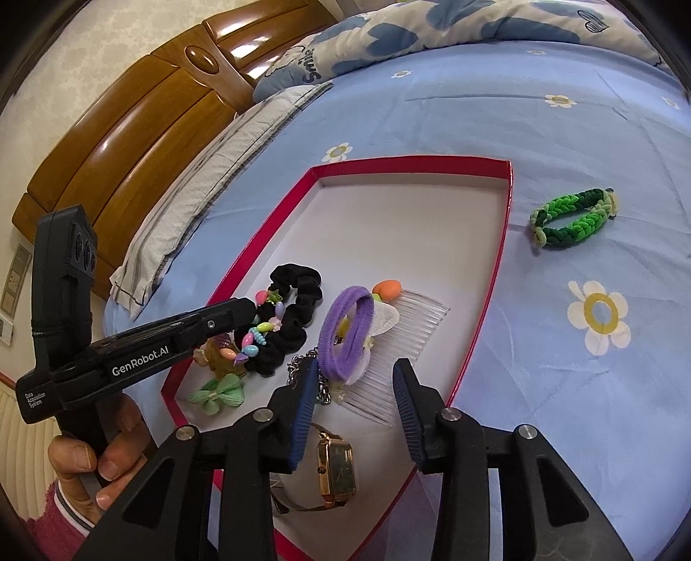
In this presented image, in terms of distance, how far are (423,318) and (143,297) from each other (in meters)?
0.48

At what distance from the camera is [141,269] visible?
0.41 meters

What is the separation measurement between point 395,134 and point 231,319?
0.28m

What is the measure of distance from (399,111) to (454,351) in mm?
348

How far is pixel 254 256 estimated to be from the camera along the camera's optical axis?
0.24 meters

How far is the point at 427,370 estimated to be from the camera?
0.14 metres

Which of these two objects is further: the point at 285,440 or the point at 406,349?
the point at 406,349

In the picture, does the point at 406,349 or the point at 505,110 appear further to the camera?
the point at 505,110

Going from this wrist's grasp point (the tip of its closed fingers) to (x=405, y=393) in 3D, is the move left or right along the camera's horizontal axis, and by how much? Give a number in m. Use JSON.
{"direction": "right", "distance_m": 0.020}

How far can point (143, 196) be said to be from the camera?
61.7cm

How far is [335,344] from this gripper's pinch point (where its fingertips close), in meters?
0.02

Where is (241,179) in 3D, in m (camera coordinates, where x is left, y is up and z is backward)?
(0.213, 0.229, -0.452)

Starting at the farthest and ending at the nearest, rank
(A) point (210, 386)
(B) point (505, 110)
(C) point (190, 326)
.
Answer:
(B) point (505, 110) > (A) point (210, 386) > (C) point (190, 326)

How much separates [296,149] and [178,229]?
0.27 meters

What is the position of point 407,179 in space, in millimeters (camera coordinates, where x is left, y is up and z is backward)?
(-51, 107, -223)

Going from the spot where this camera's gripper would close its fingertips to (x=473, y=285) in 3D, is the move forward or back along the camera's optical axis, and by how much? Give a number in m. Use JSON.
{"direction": "forward", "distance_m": 0.021}

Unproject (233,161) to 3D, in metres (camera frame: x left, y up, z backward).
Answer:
(0.254, 0.293, -0.481)

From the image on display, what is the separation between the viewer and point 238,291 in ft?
0.78

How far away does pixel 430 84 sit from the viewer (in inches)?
12.78

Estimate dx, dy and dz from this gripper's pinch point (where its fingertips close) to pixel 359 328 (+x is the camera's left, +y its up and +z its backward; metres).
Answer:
(-0.003, 0.021, -0.007)

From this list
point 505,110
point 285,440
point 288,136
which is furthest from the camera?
point 288,136

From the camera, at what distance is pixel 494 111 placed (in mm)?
224

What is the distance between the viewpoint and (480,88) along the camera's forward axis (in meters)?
0.26

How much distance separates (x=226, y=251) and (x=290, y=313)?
19.6 centimetres

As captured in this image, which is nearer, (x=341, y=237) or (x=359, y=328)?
(x=359, y=328)

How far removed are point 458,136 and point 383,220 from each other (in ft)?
0.46

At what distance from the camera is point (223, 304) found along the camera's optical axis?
0.16 meters
